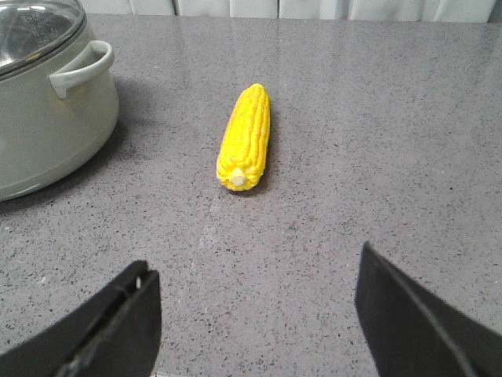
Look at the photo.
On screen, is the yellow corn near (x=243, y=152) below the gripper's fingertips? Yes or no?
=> No.
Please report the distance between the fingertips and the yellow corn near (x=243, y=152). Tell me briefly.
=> Something like 0.262 m.
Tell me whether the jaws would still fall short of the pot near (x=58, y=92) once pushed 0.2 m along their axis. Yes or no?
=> Yes
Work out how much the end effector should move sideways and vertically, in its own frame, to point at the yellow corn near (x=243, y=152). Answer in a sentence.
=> Shift 0.010 m left and 0.036 m down.
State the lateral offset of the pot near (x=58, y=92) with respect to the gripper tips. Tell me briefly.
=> Best guess: 0.178 m left.
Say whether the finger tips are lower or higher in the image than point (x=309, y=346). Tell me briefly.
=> In the image, the finger tips appear higher than point (x=309, y=346).
